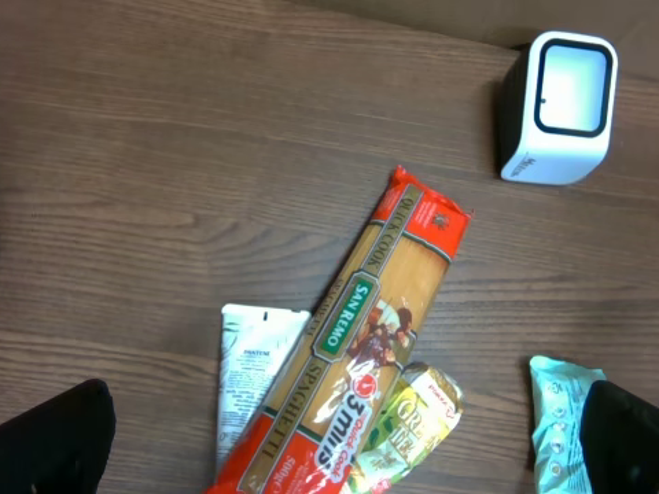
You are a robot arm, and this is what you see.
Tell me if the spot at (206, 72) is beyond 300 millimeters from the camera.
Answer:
Yes
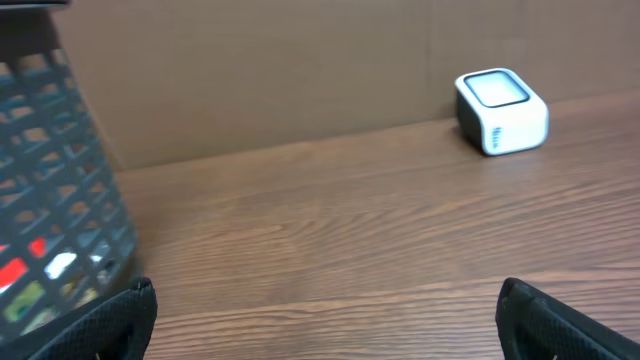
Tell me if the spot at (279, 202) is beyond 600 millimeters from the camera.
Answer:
No
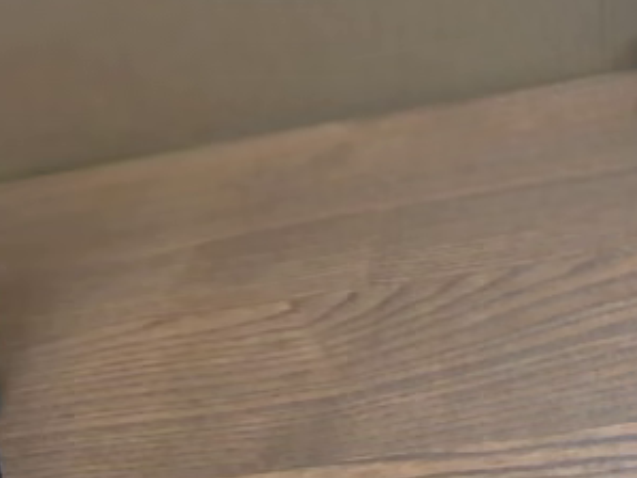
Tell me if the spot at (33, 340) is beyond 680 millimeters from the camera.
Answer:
No
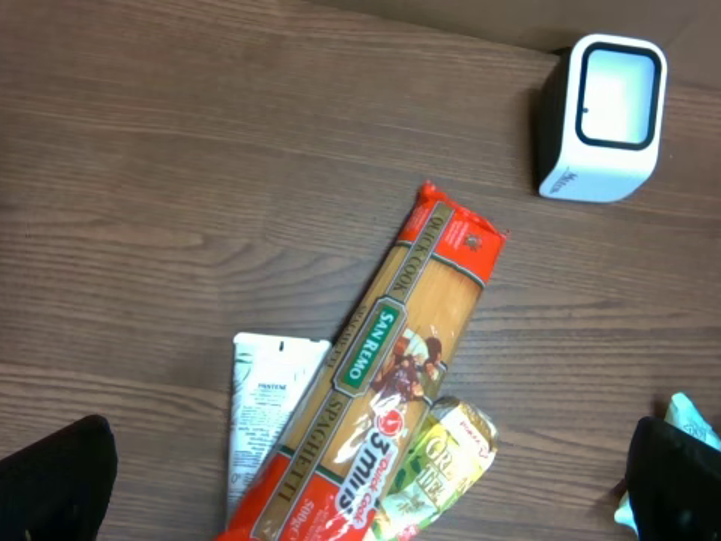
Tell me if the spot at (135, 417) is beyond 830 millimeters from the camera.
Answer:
No
